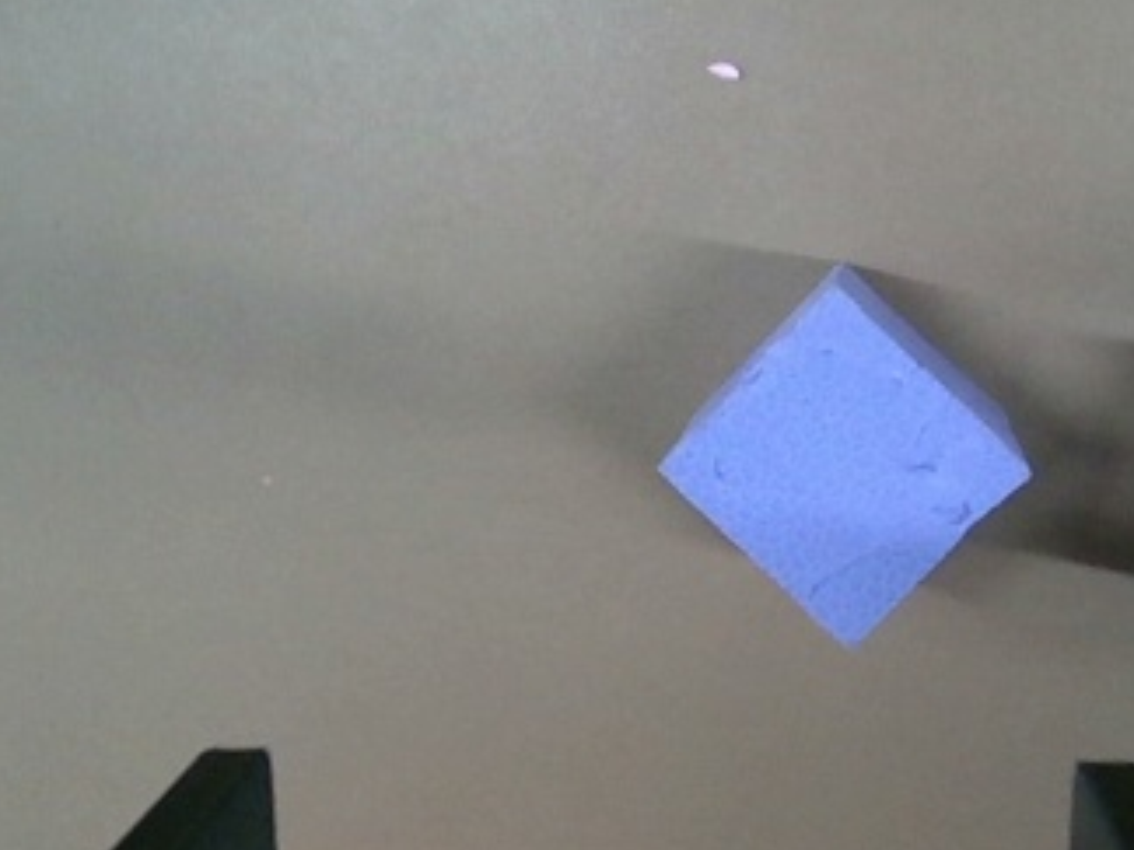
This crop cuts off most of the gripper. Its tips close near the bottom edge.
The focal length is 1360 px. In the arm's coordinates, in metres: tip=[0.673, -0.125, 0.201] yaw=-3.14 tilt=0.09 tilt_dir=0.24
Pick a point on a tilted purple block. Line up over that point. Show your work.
Tilted purple block: at (845, 456)
Where the gripper would land: (768, 526)
Offset right in the image: about 0.018 m
Offset up in the image: about 0.016 m
Image right, in the arm's axes = (cos(yaw), sin(yaw)) = (cos(-3.14), sin(-3.14)) = (-1.000, -0.002)
Image up, in the arm's axes = (-sin(yaw), cos(yaw)) = (0.002, -1.000)
Move = offset right * image right + offset up * image up = 0.018 * (-1.000, -0.002) + 0.016 * (0.002, -1.000) = (-0.018, -0.016) m
Goal = tip + move = (0.673, -0.125) + (-0.018, -0.016) = (0.655, -0.141) m
Distance to move = sqrt((-0.018)^2 + (-0.016)^2) = 0.024 m
Lined up to begin with (within 0.02 m)? 0.024 >= 0.02, so no
